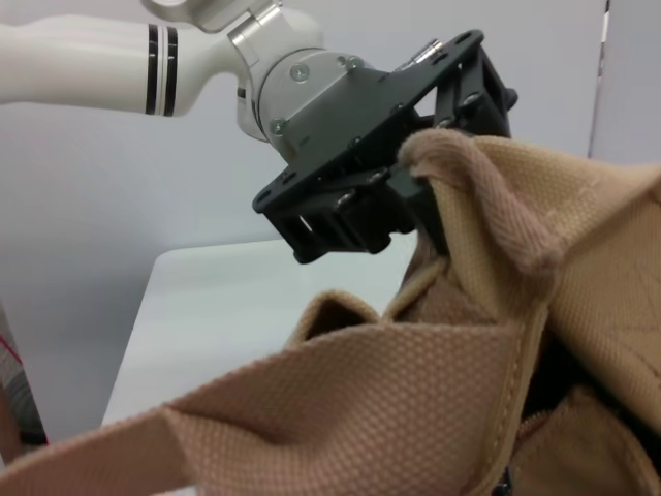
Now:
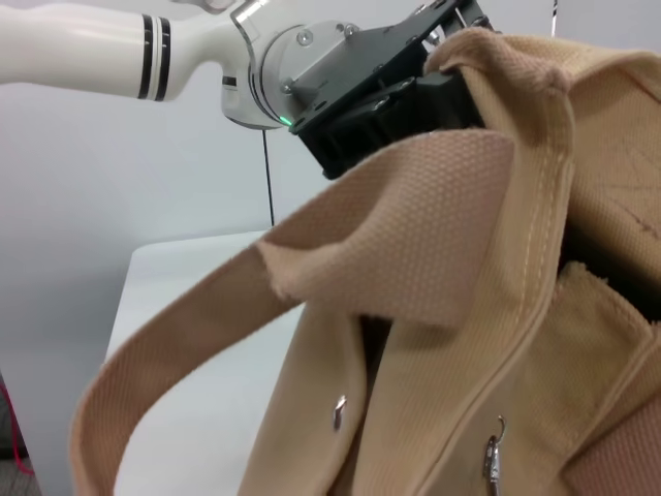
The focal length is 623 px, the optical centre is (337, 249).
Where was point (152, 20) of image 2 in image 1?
[158, 29]
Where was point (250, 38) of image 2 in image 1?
[248, 63]
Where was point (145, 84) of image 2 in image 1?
[151, 99]
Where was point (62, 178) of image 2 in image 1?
[85, 182]
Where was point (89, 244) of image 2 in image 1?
[112, 249]
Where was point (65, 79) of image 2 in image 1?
[64, 95]
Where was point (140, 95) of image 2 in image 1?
[148, 110]
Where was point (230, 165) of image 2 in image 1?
[256, 171]
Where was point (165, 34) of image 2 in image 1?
[172, 45]
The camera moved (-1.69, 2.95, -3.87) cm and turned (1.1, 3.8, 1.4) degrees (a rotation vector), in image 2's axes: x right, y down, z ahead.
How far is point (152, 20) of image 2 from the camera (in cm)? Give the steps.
Same point in image 1: (158, 29)
Lens distortion: small
Without the rotation = (158, 29) rotated by (-1.1, -3.8, -1.4) degrees = (108, 43)
Disparity in x = 108 - 152 = -44 px
Pixels from centre = 108 - 337 = -229 px
Depth = (focal length * move right - pixels from centre * move ahead) / disparity = (623 * (-1.69) - (-229) * (-3.87)) / (-44) = (-1052.87 - 886.23) / (-44) = -1939.1 / (-44) = 44.1 cm
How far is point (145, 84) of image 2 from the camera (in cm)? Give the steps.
Same point in image 1: (151, 99)
Lens distortion: small
Without the rotation = (151, 99) rotated by (-1.1, -3.8, -1.4) degrees = (102, 114)
Disparity in x = 102 - 145 = -43 px
Pixels from centre = 102 - 337 = -235 px
Depth = (focal length * move right - pixels from centre * move ahead) / disparity = (623 * (-1.69) - (-235) * (-3.87)) / (-43) = (-1052.87 - 909.45) / (-43) = -1962.32 / (-43) = 45.6 cm
